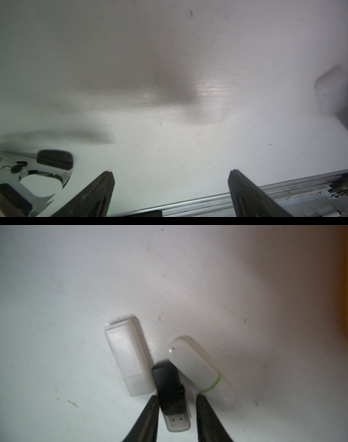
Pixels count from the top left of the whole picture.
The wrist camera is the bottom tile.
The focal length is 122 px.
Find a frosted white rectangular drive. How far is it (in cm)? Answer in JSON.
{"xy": [128, 354], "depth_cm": 8.2}
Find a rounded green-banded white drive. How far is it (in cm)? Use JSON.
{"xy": [194, 362], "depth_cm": 8.3}
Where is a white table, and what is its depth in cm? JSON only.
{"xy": [75, 281], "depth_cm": 7.5}
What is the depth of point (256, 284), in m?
0.070
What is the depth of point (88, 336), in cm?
8.4
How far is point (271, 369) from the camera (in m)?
0.083
